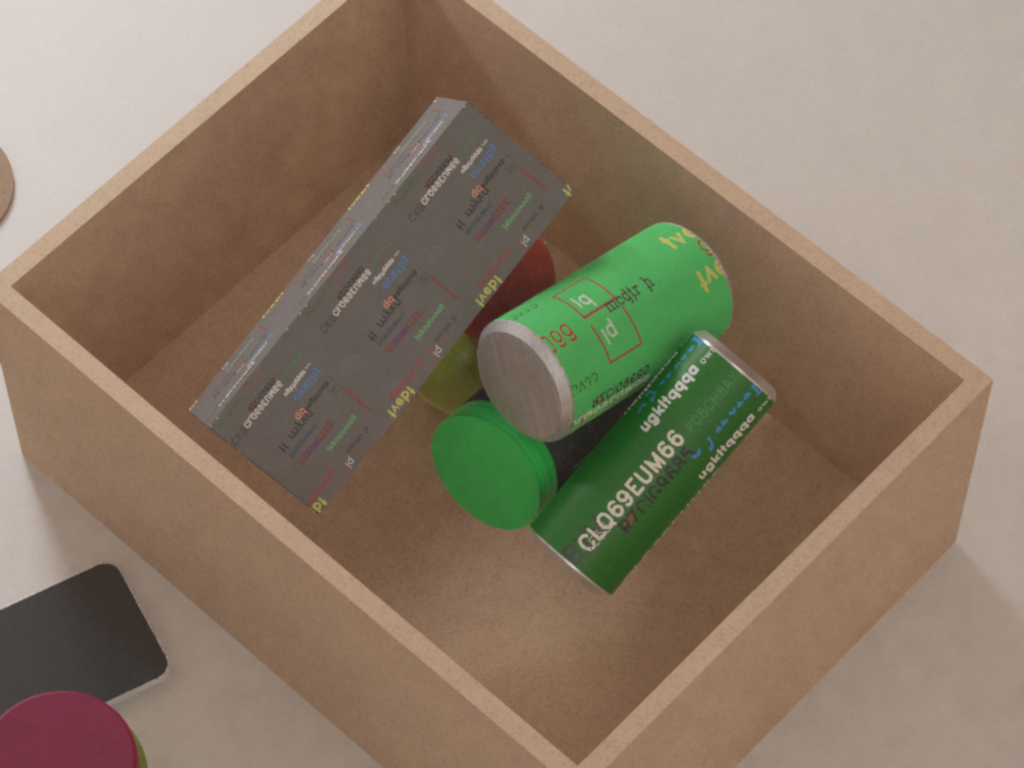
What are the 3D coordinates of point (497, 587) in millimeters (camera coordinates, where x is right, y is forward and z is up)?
(-8, 1878, -107)

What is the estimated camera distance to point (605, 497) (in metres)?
1.740

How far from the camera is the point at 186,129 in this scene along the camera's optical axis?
182.2 centimetres

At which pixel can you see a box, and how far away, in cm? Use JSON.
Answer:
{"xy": [381, 301], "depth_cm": 175.1}

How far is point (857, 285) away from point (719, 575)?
0.193 metres

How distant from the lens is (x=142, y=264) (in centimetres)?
187.0

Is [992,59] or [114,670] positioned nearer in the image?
[114,670]

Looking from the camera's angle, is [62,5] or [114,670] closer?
[114,670]

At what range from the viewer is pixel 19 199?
200.3 cm

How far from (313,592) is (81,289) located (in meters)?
0.225

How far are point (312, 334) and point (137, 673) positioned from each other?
0.223 m

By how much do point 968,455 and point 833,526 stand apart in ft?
0.415

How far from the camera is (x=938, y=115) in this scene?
2.033 m

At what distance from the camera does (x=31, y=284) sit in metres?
1.790

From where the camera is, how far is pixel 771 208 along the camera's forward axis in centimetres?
200.1

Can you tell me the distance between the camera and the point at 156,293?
6.243ft

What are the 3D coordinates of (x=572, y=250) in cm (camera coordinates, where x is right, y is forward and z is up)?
(3.3, 197.1, 7.3)

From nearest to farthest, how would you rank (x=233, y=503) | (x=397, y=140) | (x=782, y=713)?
(x=233, y=503) → (x=782, y=713) → (x=397, y=140)
